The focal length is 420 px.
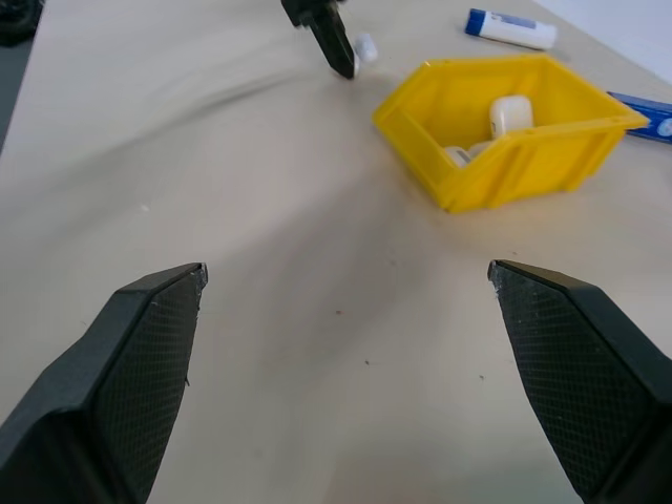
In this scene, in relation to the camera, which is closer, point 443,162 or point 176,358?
point 176,358

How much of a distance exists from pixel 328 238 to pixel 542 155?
16.3 centimetres

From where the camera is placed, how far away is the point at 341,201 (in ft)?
1.014

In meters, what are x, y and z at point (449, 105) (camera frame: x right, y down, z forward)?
(0.103, -0.126, 0.355)

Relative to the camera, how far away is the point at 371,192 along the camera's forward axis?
31.9 cm

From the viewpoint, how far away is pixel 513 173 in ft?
0.954

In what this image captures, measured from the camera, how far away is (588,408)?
0.067 meters

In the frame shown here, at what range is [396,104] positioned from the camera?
1.102ft

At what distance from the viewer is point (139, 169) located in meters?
0.317

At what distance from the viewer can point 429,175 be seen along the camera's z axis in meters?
0.306

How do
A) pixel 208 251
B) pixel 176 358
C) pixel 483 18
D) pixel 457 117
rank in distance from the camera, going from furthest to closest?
pixel 483 18, pixel 457 117, pixel 208 251, pixel 176 358

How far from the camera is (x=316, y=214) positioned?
0.975 ft

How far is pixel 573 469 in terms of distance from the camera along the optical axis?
0.230ft

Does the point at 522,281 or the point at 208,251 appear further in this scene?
the point at 208,251

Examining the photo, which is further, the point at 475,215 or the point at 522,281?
the point at 475,215

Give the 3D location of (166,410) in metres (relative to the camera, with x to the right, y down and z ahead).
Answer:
(-0.031, 0.030, 0.076)

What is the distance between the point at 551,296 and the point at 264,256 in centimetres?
20.6

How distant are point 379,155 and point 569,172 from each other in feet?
0.502

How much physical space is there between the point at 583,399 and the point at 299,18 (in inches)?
16.04

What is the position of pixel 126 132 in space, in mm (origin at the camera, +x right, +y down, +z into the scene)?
(-173, -101, 347)

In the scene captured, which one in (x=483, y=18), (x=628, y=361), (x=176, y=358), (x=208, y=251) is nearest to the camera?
(x=628, y=361)

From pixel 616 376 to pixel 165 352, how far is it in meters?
0.076
